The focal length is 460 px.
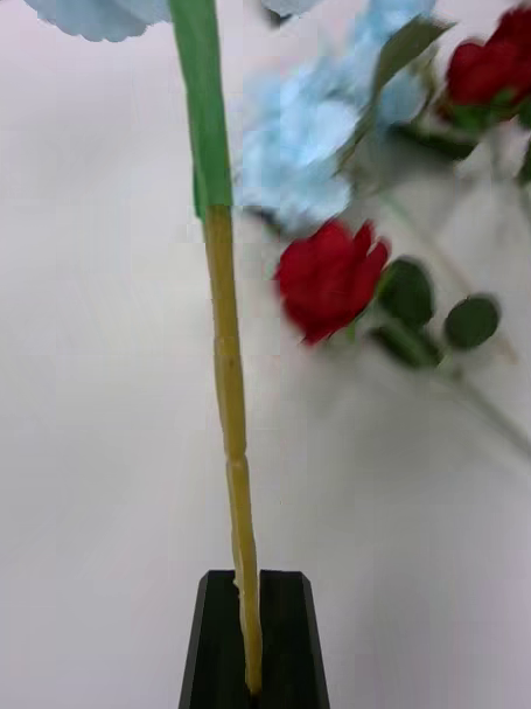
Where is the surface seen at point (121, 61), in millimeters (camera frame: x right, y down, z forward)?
(-132, -269, 414)

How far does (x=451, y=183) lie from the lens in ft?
1.417

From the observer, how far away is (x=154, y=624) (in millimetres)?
247

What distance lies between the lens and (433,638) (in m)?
0.272

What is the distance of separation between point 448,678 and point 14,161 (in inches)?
18.13

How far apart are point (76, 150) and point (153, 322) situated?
0.168 metres

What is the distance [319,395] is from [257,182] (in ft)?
0.507

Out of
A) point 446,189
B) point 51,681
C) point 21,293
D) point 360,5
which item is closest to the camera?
point 51,681

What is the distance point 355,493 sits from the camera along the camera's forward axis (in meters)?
0.298

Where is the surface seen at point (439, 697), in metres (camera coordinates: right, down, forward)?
(0.100, 0.197, 0.261)

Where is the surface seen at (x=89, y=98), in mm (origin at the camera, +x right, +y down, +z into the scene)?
(-152, -221, 389)

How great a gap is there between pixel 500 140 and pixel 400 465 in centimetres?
37.0

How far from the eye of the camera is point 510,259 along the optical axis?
408mm

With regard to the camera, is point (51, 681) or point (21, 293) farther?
point (21, 293)

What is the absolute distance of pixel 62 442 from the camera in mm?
275

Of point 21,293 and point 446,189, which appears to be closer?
point 21,293

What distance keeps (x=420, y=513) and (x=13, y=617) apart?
24.6cm

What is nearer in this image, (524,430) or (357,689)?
(357,689)

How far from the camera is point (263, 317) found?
13.23 inches

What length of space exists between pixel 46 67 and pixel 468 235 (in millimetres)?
401

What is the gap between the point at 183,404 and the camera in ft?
0.980

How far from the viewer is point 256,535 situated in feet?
0.905

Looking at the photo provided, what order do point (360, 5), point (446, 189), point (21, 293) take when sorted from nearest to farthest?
point (21, 293)
point (446, 189)
point (360, 5)
